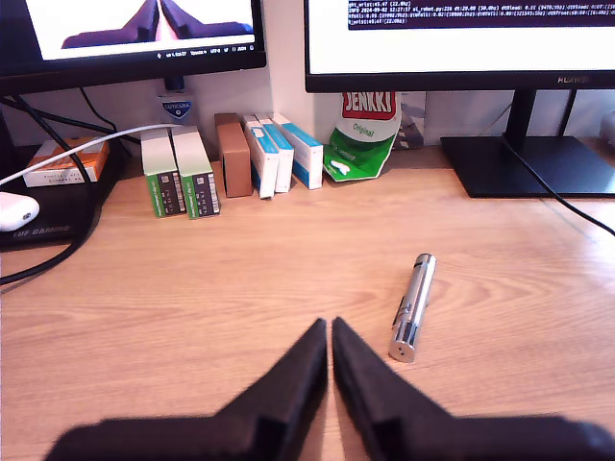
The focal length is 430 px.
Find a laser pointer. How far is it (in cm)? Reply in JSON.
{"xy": [413, 306], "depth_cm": 31.0}
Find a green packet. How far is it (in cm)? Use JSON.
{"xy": [360, 143], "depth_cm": 58.2}
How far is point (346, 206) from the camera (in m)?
0.475
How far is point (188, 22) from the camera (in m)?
0.454
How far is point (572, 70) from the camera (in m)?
0.452
